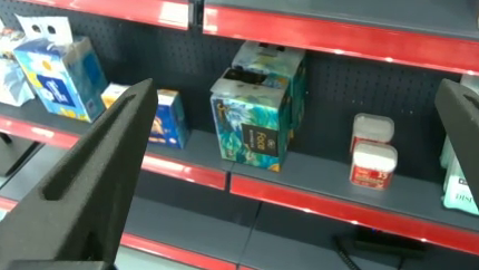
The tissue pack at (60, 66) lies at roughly 749 millimeters from the camera.
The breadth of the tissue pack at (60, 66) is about 153 millimeters.
